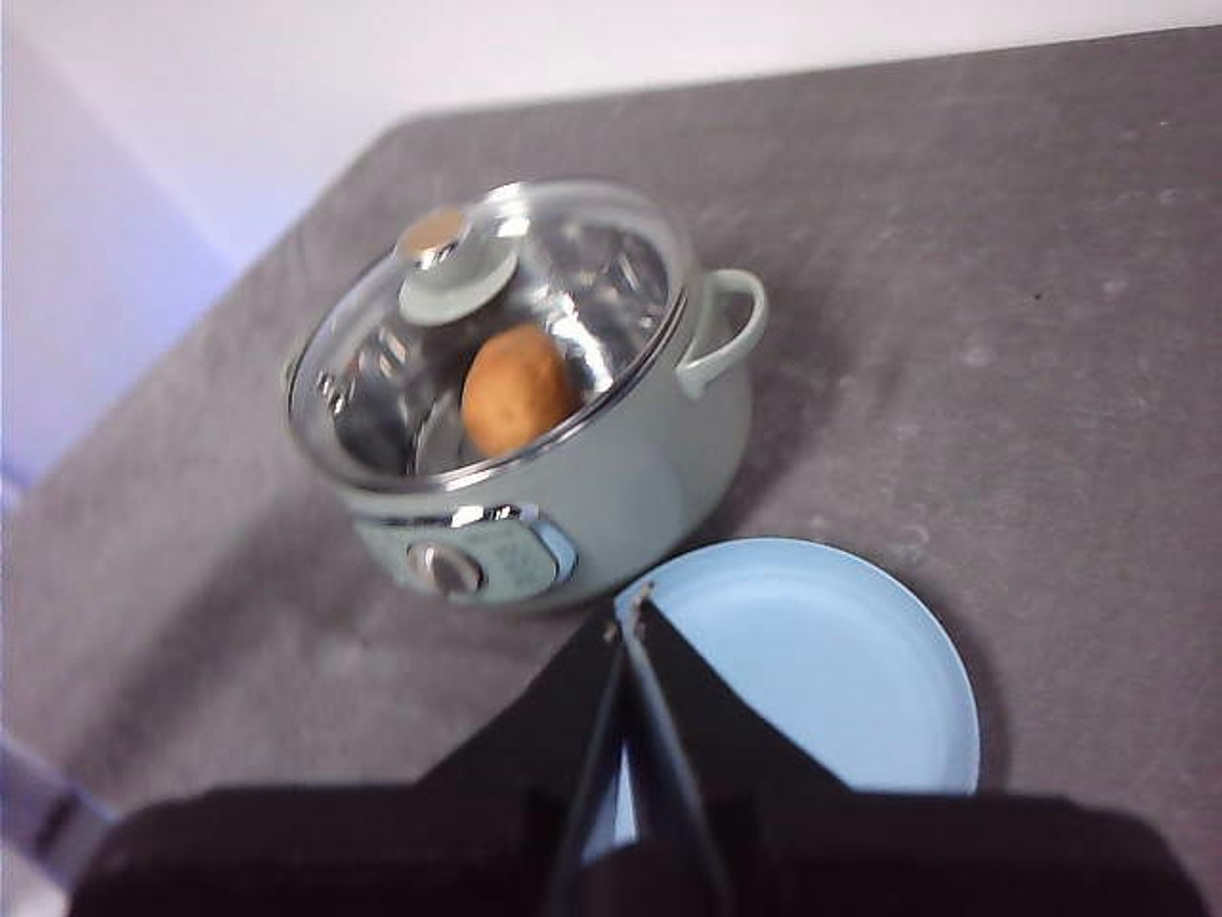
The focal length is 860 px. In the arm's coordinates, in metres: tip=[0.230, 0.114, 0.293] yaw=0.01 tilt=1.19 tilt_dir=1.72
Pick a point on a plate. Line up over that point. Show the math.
Plate: at (821, 660)
Where the gripper would land: below the picture
Gap right in the picture ≈ 0.015 m
Gap up in the picture ≈ 0.152 m
Picture right, in the arm's axes = (cos(yaw), sin(yaw)) = (cos(0.01), sin(0.01)) = (1.000, 0.010)
Picture up, in the arm's axes = (-sin(yaw), cos(yaw)) = (-0.010, 1.000)
Move = gap right × picture right + gap up × picture up = 0.015 × (1.000, 0.010) + 0.152 × (-0.010, 1.000) = (0.013, 0.152) m
Target = tip + move = (0.230, 0.114) + (0.013, 0.152) = (0.243, 0.266) m
Distance to move = √(0.013² + 0.152²) = 0.153 m
Lined up before moving (within 0.02 m)? 0.153 ≥ 0.02, so no
